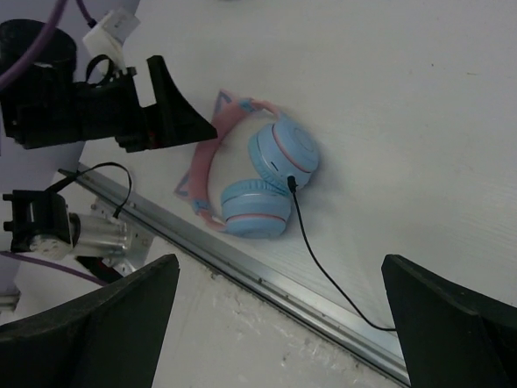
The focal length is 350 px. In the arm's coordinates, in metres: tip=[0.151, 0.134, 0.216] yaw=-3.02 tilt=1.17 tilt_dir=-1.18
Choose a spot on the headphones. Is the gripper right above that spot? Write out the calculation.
Headphones: at (282, 148)
Where the gripper would land: (405, 279)
Error right in the image ~ -0.096 m
Error up in the image ~ 0.134 m
Image right, in the arm's axes = (cos(yaw), sin(yaw)) = (cos(-3.02), sin(-3.02)) = (-0.993, -0.121)
Image up, in the arm's axes = (-sin(yaw), cos(yaw)) = (0.121, -0.993)
Move = error right * image right + error up * image up = -0.096 * (-0.993, -0.121) + 0.134 * (0.121, -0.993) = (0.112, -0.121) m
New position = tip + move = (0.151, 0.134) + (0.112, -0.121) = (0.263, 0.013) m
Distance to move = sqrt(0.112**2 + (-0.121)**2) = 0.165 m
Lined up (within 0.02 m)? 0.165 >= 0.02, so no
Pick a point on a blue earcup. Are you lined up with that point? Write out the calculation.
Blue earcup: at (255, 207)
Where the gripper would land: (405, 279)
Error right in the image ~ -0.133 m
Error up in the image ~ 0.076 m
Image right, in the arm's axes = (cos(yaw), sin(yaw)) = (cos(-3.02), sin(-3.02)) = (-0.993, -0.121)
Image up, in the arm's axes = (-sin(yaw), cos(yaw)) = (0.121, -0.993)
Move = error right * image right + error up * image up = -0.133 * (-0.993, -0.121) + 0.076 * (0.121, -0.993) = (0.141, -0.059) m
New position = tip + move = (0.151, 0.134) + (0.141, -0.059) = (0.292, 0.075) m
Distance to move = sqrt(0.141**2 + (-0.059)**2) = 0.153 m
Lined up (within 0.02 m)? 0.153 >= 0.02, so no
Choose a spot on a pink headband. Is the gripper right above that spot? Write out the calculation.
Pink headband: at (231, 109)
Where the gripper would land: (405, 279)
Error right in the image ~ -0.207 m
Error up in the image ~ 0.236 m
Image right, in the arm's axes = (cos(yaw), sin(yaw)) = (cos(-3.02), sin(-3.02)) = (-0.993, -0.121)
Image up, in the arm's axes = (-sin(yaw), cos(yaw)) = (0.121, -0.993)
Move = error right * image right + error up * image up = -0.207 * (-0.993, -0.121) + 0.236 * (0.121, -0.993) = (0.234, -0.209) m
New position = tip + move = (0.151, 0.134) + (0.234, -0.209) = (0.385, -0.075) m
Distance to move = sqrt(0.234**2 + (-0.209)**2) = 0.314 m
Lined up (within 0.02 m)? 0.314 >= 0.02, so no
